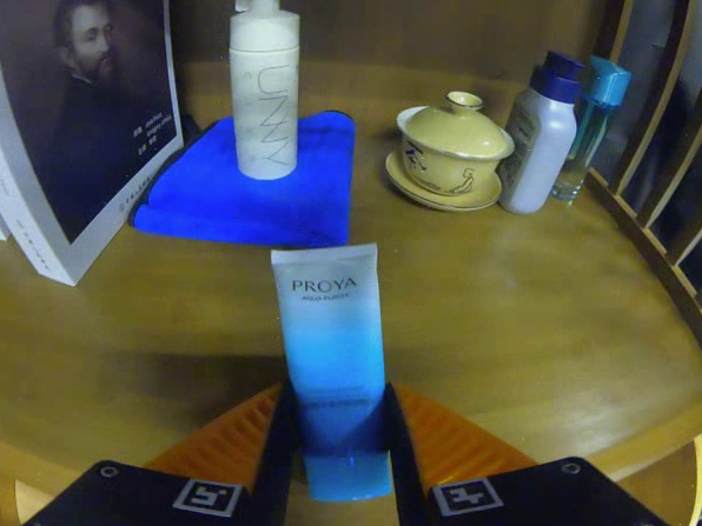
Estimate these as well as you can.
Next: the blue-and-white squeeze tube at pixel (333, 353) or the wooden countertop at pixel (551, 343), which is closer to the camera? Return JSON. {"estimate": "blue-and-white squeeze tube"}
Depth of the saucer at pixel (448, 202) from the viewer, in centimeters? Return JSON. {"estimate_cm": 25.5}
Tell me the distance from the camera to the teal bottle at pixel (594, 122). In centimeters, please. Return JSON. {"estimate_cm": 23.9}
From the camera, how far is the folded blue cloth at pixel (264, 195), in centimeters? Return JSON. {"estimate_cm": 22.9}
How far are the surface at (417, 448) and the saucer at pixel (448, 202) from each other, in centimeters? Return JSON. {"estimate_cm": 19.8}
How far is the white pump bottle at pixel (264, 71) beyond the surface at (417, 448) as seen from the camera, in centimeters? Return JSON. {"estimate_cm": 9.1}
